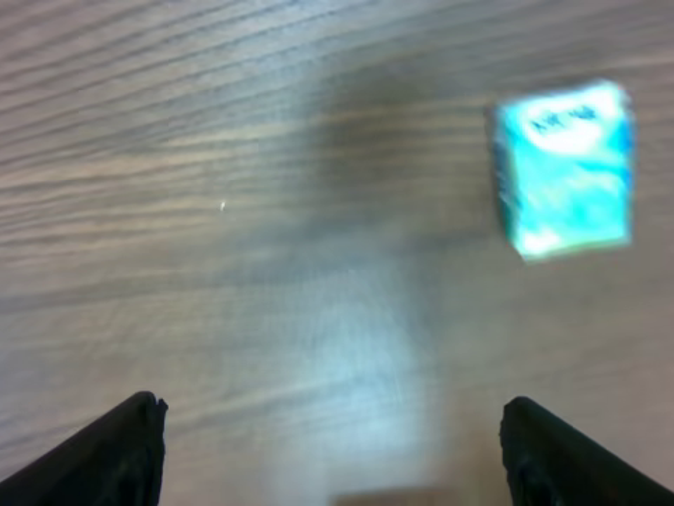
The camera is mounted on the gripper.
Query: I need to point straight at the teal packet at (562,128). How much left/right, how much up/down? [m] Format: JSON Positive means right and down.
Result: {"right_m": 0.095, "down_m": -0.037}
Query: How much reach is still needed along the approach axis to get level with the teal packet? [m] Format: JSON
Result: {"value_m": 0.132}
